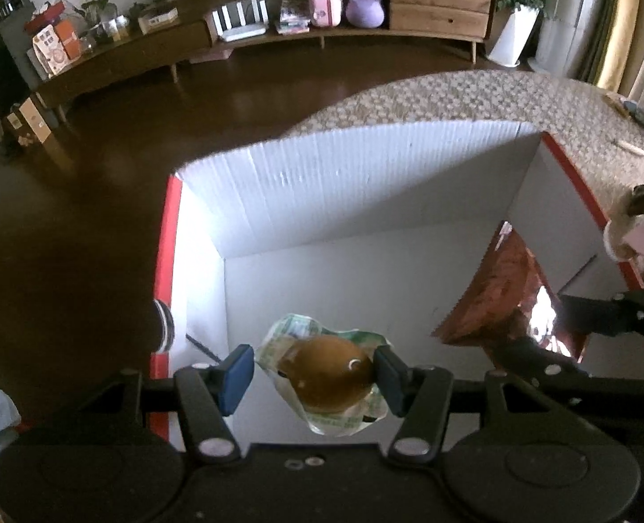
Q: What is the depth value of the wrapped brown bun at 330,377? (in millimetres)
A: About 131 mm.
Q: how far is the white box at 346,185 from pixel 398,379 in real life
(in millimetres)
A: About 165 mm.
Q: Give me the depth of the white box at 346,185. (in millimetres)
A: About 239 mm.
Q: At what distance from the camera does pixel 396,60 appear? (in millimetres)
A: About 1392 mm.
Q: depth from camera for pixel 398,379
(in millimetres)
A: About 104 mm.
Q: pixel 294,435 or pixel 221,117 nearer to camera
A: Pixel 294,435.
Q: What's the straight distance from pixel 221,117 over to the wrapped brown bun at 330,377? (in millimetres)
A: About 1379 mm.
